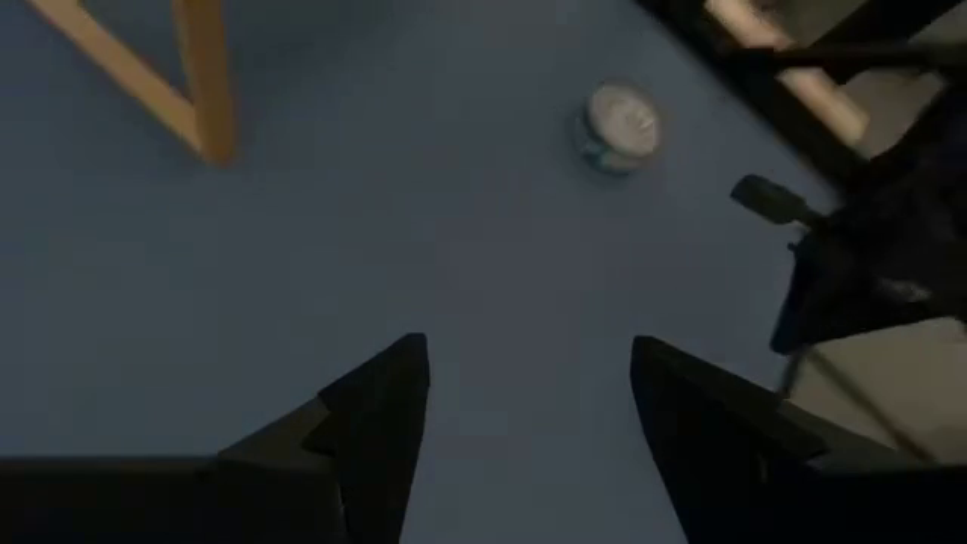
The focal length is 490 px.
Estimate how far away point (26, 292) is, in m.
0.277
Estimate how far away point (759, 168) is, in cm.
57.7
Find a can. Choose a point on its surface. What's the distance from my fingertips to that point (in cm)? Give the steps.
Where the fingertips would meet: at (532, 361), depth ≈ 11.0 cm
Can: at (615, 130), depth ≈ 45.6 cm
Forward = object depth - fingertip depth = 45.6 - 11.0 = 34.6 cm
Right of the fingertips ≈ 11.0 cm
Down from the fingertips ≈ -15.5 cm
Distance = sqrt(forward^2 + right^2 + down^2) = sqrt(34.6^2 + 11.0^2 + (-15.5)^2) = 39.5 cm
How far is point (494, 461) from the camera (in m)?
0.341
